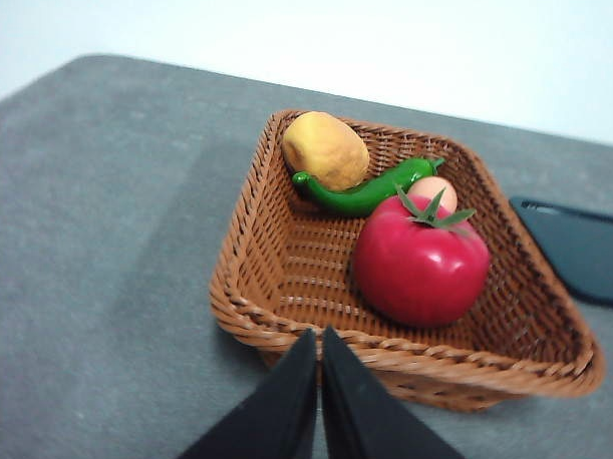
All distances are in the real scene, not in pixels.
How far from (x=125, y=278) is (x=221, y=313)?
0.399ft

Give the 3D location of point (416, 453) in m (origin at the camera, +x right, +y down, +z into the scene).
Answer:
(0.017, 0.034, 0.069)

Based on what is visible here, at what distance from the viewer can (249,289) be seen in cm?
24.5

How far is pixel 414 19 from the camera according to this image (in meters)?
0.655

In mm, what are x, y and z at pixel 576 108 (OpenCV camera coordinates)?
(438, -196, 732)

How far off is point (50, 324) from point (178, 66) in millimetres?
522

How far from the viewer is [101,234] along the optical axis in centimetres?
32.9

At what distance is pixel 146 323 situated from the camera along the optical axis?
0.882 feet

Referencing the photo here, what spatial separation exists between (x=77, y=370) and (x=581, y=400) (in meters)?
0.293

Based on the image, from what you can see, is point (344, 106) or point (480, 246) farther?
point (344, 106)

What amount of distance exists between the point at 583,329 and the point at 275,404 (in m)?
0.210

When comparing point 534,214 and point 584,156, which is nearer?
point 534,214

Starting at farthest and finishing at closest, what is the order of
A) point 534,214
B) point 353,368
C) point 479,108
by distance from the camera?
point 479,108 → point 534,214 → point 353,368

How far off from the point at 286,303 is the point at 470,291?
11.1 cm

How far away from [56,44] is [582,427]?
0.761 m

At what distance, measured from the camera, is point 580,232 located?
46.6cm

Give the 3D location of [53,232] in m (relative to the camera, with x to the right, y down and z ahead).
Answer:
(-0.174, 0.002, 0.321)

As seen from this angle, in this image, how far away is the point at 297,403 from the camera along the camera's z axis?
86mm

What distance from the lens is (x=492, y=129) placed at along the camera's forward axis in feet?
2.343

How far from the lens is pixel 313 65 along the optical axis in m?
0.690

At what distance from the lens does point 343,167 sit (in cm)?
36.3

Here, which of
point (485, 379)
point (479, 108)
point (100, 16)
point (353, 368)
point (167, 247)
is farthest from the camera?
point (479, 108)
